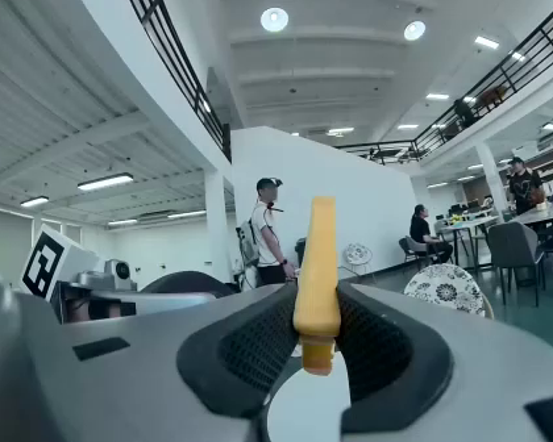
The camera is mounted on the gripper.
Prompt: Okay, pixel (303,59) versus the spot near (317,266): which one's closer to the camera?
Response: The spot near (317,266)

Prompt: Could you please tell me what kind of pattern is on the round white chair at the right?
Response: A dark floral-like pattern

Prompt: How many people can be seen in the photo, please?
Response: Three

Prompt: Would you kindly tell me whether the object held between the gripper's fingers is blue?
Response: No, it isn't

